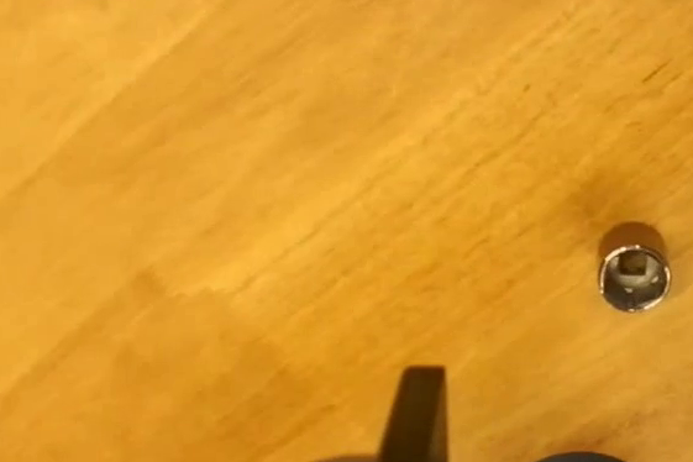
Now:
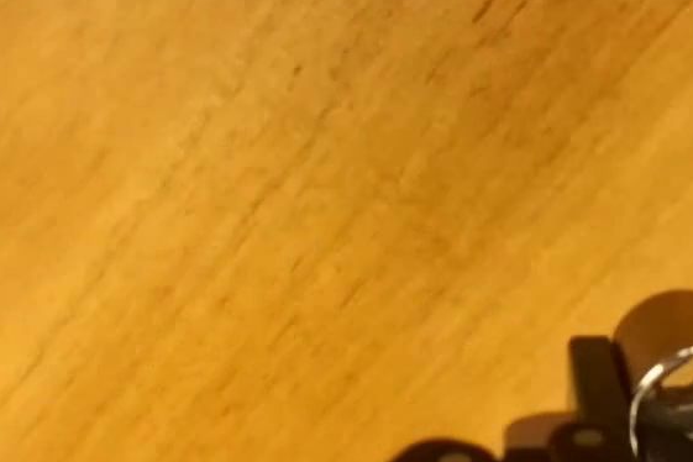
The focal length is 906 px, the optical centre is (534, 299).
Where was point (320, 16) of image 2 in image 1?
[549, 59]
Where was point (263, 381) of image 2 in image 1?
[454, 273]
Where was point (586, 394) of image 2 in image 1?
on the gripper
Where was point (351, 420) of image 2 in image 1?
[504, 309]
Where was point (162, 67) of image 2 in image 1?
[443, 69]
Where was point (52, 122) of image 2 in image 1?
[364, 89]
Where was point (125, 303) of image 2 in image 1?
[379, 208]
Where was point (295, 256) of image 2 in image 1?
[495, 200]
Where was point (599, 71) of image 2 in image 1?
out of view
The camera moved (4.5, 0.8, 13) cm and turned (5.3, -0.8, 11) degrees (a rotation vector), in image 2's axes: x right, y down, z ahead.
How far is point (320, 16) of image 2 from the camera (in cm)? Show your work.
Same point in image 1: (549, 59)
Lens distortion: small
Corrected for the turn = (549, 59) rotated by (-5.3, 0.8, -11) degrees = (524, 147)
Disparity in x = 524 − 320 = 204 px
Pixels from centre = 524 − 534 = -10 px
Depth = (focal length × move right − pixels from centre × move ahead) ÷ disparity = (906 × 4.5 − (-10) × 13) ÷ 204 = (4077 − (-130)) ÷ 204 = 4207 ÷ 204 = 20.6 cm
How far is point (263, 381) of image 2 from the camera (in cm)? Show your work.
Same point in image 1: (454, 273)
Lens distortion: small
Corrected for the turn = (454, 273) rotated by (-5.3, 0.8, -11) degrees = (471, 371)
Disparity in x = 471 − 263 = 208 px
Pixels from centre = 471 − 534 = -63 px
Depth = (focal length × move right − pixels from centre × move ahead) ÷ disparity = (906 × 4.5 − (-63) × 13) ÷ 208 = (4077 − (-819)) ÷ 208 = 4896 ÷ 208 = 23.5 cm
